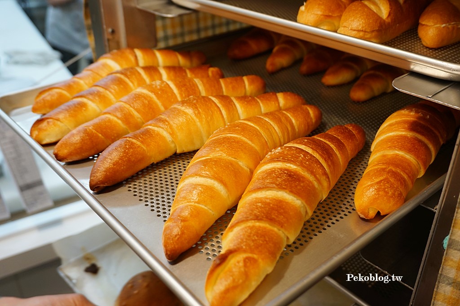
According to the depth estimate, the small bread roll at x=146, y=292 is 69.7 centimetres from the camera.
